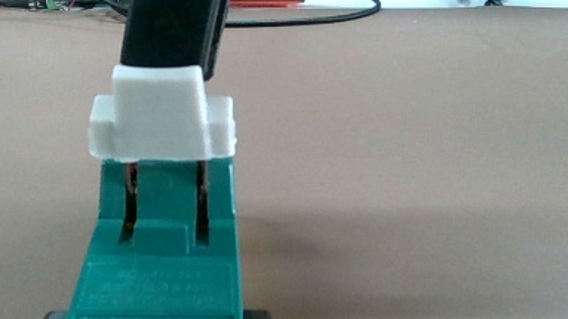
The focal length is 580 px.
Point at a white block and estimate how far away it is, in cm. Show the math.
Location: (162, 119)
Edge pixels: (91, 113), (230, 113)
Apparent size = 230 - 91 = 139 px
Real size ≈ 4.0 cm
Depth = focal length · real size / apparent size = 580 · 4.0 / 139 = 16.7 cm
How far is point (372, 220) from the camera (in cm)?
23.5
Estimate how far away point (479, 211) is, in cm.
23.9
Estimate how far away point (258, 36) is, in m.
0.509
